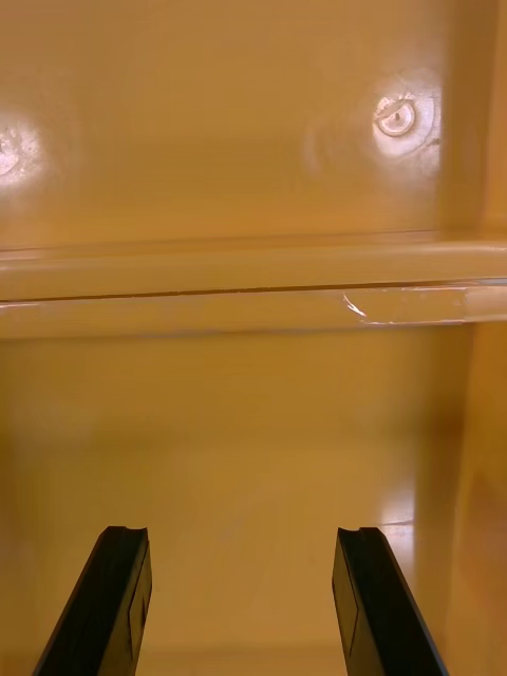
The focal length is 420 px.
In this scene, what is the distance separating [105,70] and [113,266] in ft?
0.370

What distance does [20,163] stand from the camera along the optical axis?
0.211m

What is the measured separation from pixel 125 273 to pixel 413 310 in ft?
0.371

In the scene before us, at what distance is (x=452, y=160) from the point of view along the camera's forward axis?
8.31 inches

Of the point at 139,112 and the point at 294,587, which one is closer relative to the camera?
the point at 139,112

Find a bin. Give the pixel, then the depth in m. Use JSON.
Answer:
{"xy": [255, 424], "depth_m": 0.243}

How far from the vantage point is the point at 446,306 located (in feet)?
0.537

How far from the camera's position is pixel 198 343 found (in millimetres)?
232

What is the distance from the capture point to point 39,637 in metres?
0.277

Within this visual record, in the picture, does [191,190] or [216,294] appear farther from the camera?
[191,190]

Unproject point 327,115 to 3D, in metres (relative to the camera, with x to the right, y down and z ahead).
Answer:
(0.041, -0.110, 0.206)

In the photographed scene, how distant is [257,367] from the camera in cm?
23.5

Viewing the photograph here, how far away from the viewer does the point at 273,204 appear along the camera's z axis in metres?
0.215

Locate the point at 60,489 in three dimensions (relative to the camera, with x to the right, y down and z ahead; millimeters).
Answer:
(-112, 93, 252)

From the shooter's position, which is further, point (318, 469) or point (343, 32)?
point (318, 469)

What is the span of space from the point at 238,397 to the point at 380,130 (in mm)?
159

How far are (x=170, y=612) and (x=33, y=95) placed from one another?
0.313 m

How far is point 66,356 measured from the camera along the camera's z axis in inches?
9.20
